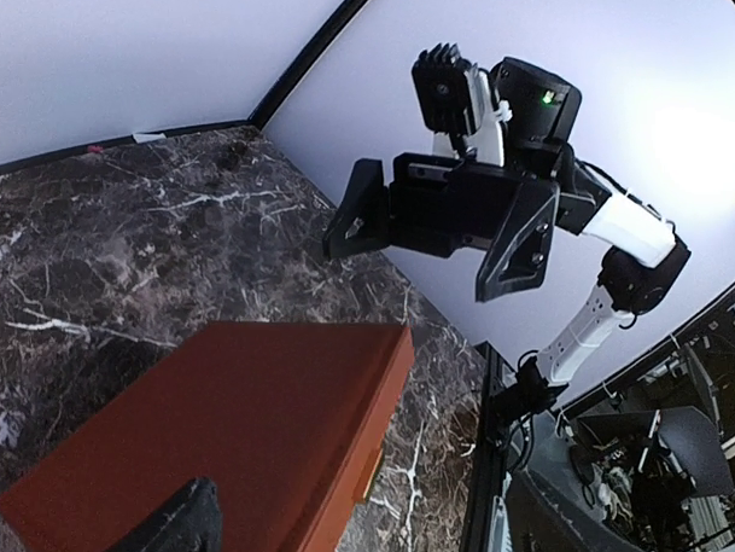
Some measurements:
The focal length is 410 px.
I want to know how far pixel column 611, row 18 is from pixel column 303, row 199.
A: 297.7 centimetres
B: 184.4 centimetres
C: 114.2 centimetres
D: 70.8 centimetres
D
I want to know how far pixel column 602, row 302 is from pixel column 132, row 128.
A: 74.2 centimetres
B: 154.5 centimetres
A
I want to know how far pixel column 158, row 378 is from pixel column 241, row 312.
A: 33.6 centimetres
B: 21.1 centimetres
B
How far away from the viewer does pixel column 602, row 302 sit?
A: 53.3 centimetres
B: 312.1 centimetres
C: 96.0 centimetres
D: 173.1 centimetres
A
the depth at pixel column 303, row 199?
A: 75.2 centimetres
B: 43.6 centimetres
A
Between pixel column 158, row 378 and pixel column 611, row 18, which is nearer the lens?
A: pixel column 611, row 18
B: pixel column 158, row 378
B
Pixel column 345, row 220 and pixel column 132, row 128: which is further from the camera?
A: pixel column 132, row 128
B: pixel column 345, row 220
A
does the camera sit more than 100 centimetres from pixel column 241, row 312
A: No
B: Yes
A
